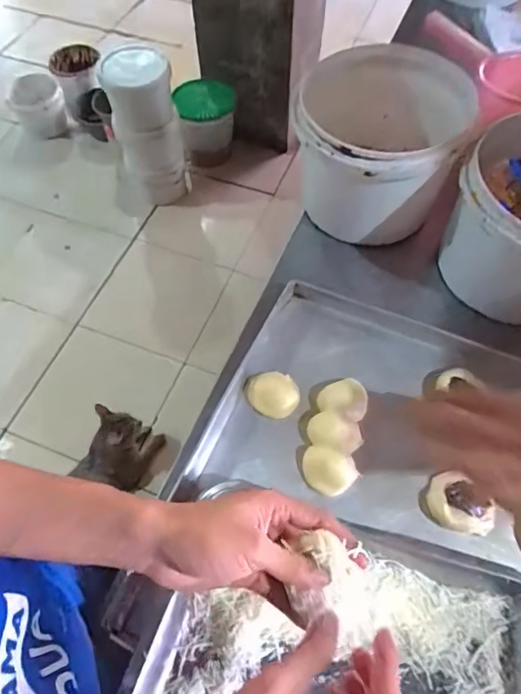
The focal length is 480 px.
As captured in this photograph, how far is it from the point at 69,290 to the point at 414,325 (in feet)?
4.769

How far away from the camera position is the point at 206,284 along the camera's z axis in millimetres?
1816

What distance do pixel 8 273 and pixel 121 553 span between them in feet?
5.732

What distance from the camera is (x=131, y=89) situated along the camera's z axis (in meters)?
1.533

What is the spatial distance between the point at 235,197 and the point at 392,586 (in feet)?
6.091

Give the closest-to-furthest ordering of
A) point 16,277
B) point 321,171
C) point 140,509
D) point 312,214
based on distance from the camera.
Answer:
point 140,509, point 321,171, point 312,214, point 16,277

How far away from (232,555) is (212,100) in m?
1.895

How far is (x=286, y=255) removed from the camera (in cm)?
72.7

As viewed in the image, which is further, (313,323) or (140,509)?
(313,323)

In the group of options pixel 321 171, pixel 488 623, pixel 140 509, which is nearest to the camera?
pixel 140 509

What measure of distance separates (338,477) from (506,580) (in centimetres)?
18.1

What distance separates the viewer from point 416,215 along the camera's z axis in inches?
26.34

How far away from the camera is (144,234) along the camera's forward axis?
1.863m

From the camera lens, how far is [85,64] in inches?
85.16

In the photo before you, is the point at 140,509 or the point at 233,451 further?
the point at 233,451

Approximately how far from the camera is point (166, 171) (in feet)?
5.963

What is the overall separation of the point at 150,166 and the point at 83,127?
53.2 centimetres

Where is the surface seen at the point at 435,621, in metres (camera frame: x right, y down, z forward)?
(0.164, 0.258, 0.452)

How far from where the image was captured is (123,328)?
1693mm

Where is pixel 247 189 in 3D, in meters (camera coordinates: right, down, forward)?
(-0.054, -0.677, 2.069)

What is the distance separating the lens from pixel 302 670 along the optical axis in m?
0.291

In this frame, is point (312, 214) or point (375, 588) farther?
point (312, 214)

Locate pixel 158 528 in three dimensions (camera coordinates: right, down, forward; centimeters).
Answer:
(-6.7, 11.9, 31.6)
